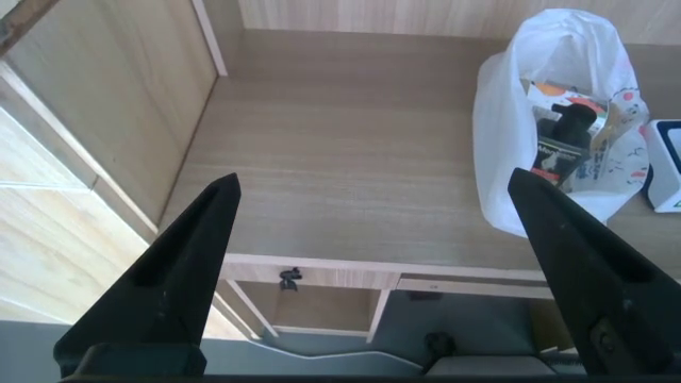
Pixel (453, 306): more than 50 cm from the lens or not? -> Yes.
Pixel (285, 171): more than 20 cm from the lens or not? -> Yes.
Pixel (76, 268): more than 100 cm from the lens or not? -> No.
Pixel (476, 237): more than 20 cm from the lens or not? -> Yes.
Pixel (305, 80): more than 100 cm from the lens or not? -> No.
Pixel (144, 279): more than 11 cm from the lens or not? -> No.
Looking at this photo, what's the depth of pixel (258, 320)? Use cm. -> 99.3 cm.
